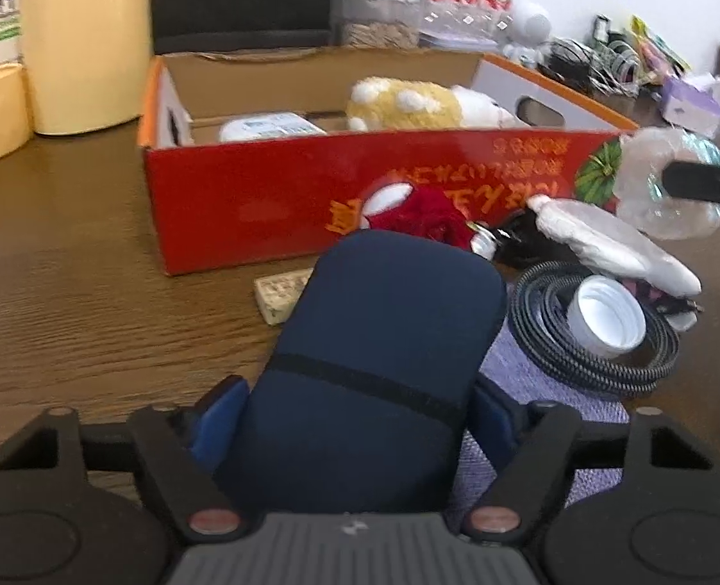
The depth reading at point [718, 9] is thirty-two inches.
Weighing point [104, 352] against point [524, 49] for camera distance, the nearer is point [104, 352].
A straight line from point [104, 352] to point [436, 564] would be seven inches long.
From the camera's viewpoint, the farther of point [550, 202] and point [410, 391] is point [550, 202].
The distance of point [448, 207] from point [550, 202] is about three inches.
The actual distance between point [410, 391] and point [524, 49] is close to thirty inches.
